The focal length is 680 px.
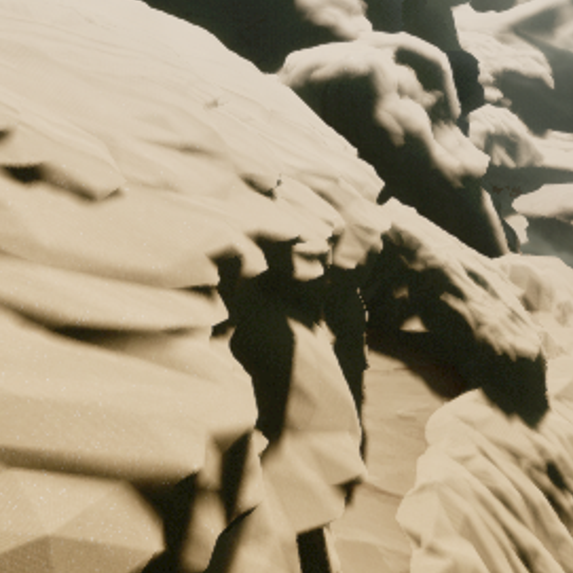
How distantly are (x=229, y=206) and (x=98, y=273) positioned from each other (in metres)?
2.83

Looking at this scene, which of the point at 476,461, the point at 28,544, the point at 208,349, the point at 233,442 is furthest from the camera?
the point at 476,461

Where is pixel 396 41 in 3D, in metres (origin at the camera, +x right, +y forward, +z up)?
(4.47, 26.06, 9.95)

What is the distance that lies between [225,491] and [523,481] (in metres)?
9.42

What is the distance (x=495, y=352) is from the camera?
52.1 feet

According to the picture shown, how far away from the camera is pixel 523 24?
219ft

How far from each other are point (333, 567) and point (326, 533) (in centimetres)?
52

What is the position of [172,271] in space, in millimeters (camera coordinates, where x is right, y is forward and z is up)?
(-1263, 7849, 211)

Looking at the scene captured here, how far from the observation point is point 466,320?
16158mm

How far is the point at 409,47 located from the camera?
84.9ft

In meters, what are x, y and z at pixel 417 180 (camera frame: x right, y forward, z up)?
(4.86, 24.20, 3.95)

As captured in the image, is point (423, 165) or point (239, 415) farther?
point (423, 165)

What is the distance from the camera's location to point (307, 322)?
11.2 m

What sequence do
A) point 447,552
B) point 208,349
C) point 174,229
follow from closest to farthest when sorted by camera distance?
point 208,349, point 174,229, point 447,552

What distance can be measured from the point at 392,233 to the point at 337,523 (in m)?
7.95

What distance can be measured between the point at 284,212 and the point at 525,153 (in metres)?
47.6

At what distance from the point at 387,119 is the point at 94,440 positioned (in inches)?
705

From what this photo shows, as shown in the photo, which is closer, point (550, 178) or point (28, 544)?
point (28, 544)

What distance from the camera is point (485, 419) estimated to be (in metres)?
14.8

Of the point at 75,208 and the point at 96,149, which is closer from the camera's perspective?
the point at 75,208

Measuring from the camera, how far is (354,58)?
853 inches

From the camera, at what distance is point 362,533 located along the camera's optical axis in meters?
11.8

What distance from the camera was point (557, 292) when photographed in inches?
798
